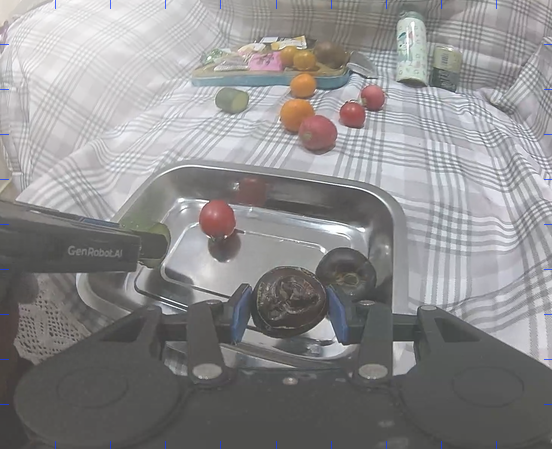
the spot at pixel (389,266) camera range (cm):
19.4
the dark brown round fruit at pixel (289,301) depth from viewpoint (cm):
12.6
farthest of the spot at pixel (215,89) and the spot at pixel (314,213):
spot at pixel (215,89)
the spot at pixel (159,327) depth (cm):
8.0
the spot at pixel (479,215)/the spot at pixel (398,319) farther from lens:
spot at pixel (479,215)
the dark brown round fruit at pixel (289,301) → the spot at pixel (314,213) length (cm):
14.9
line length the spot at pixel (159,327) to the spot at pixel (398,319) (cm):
8.1
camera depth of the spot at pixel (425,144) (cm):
30.6
